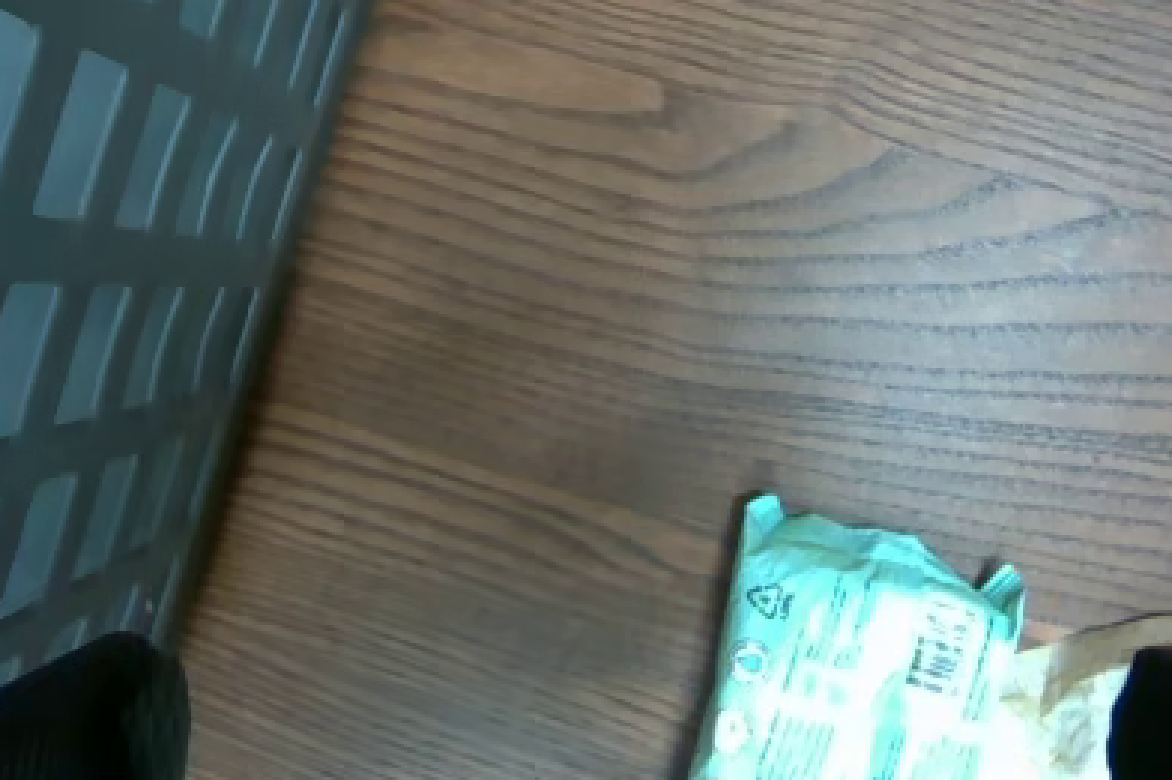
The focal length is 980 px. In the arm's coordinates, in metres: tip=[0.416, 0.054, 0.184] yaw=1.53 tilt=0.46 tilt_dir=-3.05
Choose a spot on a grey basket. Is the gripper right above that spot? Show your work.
Grey basket: at (22, 4)
Spot straight below the gripper: (672, 466)
Error right in the image: about -0.084 m
Error up in the image: about 0.081 m
Image right, in the arm's axes = (cos(yaw), sin(yaw)) = (cos(1.53), sin(1.53)) = (0.041, 0.999)
Image up, in the arm's axes = (-sin(yaw), cos(yaw)) = (-0.999, 0.041)
Move = error right * image right + error up * image up = -0.084 * (0.041, 0.999) + 0.081 * (-0.999, 0.041) = (-0.084, -0.081) m
Goal = tip + move = (0.416, 0.054) + (-0.084, -0.081) = (0.332, -0.027) m
Length of the move = sqrt((-0.084)^2 + (-0.081)^2) = 0.117 m
Lined up (within 0.02 m)? 0.117 >= 0.02, so no
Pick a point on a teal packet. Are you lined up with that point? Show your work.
Teal packet: at (865, 650)
Spot straight below the gripper: (672, 466)
Error right in the image: about 0.052 m
Error up in the image: about -0.045 m
Image right, in the arm's axes = (cos(yaw), sin(yaw)) = (cos(1.53), sin(1.53)) = (0.041, 0.999)
Image up, in the arm's axes = (-sin(yaw), cos(yaw)) = (-0.999, 0.041)
Move = error right * image right + error up * image up = 0.052 * (0.041, 0.999) + (-0.045) * (-0.999, 0.041) = (0.047, 0.050) m
Goal = tip + move = (0.416, 0.054) + (0.047, 0.050) = (0.463, 0.104) m
Length of the move = sqrt(0.047^2 + 0.050^2) = 0.069 m
Lined up (within 0.02 m)? 0.069 >= 0.02, so no
